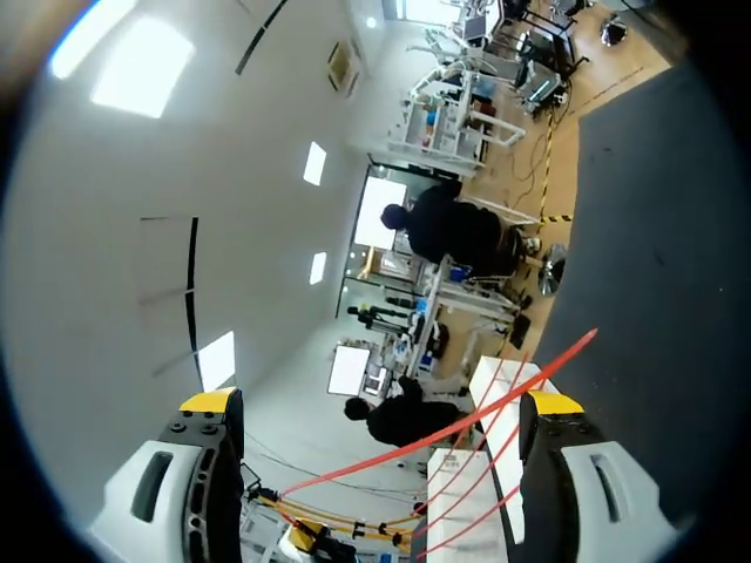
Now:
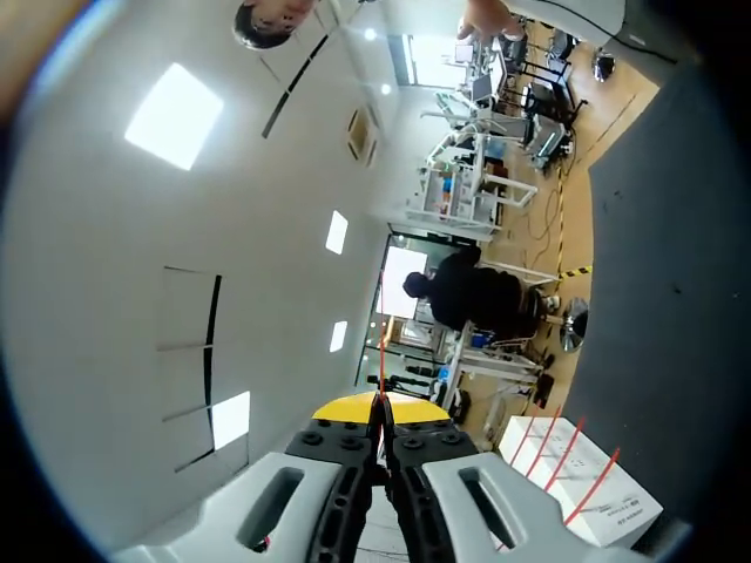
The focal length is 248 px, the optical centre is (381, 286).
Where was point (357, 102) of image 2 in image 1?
[339, 35]
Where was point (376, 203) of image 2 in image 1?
[356, 134]
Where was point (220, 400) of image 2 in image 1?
[205, 344]
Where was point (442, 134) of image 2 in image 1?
[429, 68]
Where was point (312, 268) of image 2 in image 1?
[290, 200]
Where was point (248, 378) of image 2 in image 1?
[230, 317]
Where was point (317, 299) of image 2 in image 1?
[295, 232]
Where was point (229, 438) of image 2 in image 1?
[217, 382]
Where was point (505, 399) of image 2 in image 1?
[482, 335]
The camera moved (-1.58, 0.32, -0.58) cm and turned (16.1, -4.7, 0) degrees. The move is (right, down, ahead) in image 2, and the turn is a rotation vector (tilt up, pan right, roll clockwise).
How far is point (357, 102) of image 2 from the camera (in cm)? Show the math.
Match in image 1: (339, 35)
Lens distortion: too large to triangulate
Depth ≈ 302.0 cm
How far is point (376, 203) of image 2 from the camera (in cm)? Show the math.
Match in image 1: (356, 134)
Lens distortion: too large to triangulate
Depth ≈ 466.1 cm
